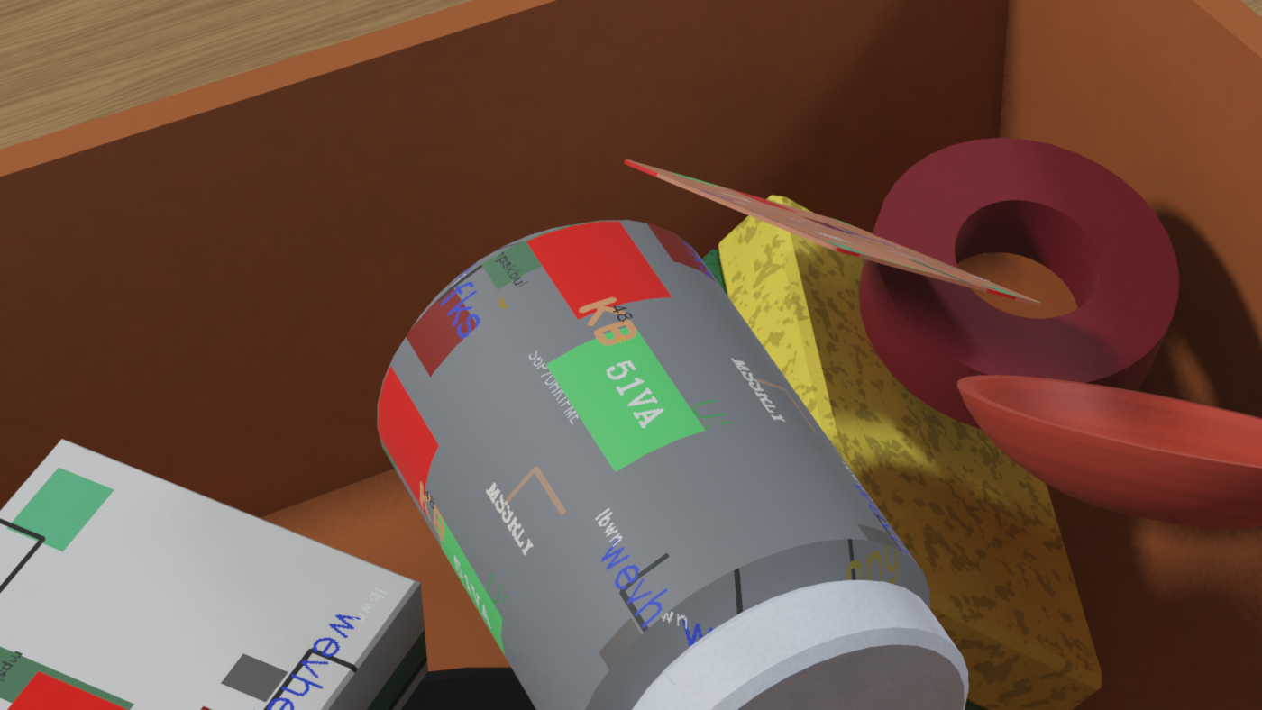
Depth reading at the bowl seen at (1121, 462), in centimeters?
61.0 cm.
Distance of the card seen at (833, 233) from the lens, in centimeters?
Around 65.1 cm.
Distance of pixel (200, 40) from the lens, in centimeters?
That's 236.0 cm.
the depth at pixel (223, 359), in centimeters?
About 72.5 cm.
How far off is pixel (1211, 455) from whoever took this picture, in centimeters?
67.6 cm.
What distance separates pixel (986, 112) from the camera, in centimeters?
Depth: 79.7 cm.
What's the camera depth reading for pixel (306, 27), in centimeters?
Estimated at 236.9 cm.
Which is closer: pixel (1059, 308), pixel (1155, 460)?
It looks like pixel (1155, 460) is nearer.
